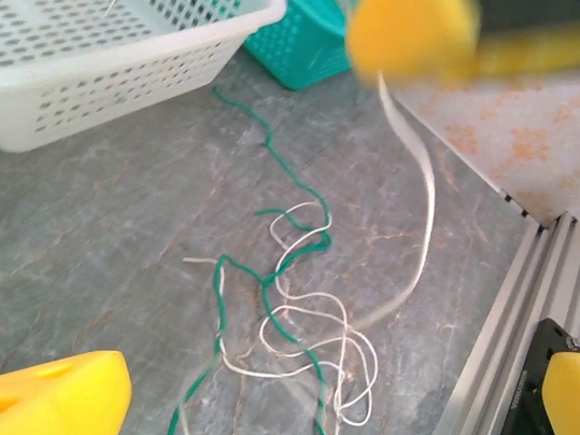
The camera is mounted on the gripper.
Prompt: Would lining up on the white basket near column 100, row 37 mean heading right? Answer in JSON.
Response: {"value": false}

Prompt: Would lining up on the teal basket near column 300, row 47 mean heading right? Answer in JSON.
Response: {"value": false}

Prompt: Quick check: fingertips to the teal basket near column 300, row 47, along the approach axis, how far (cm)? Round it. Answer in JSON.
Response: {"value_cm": 37}

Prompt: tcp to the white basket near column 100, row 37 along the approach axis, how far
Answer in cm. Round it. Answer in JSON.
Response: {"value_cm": 33}

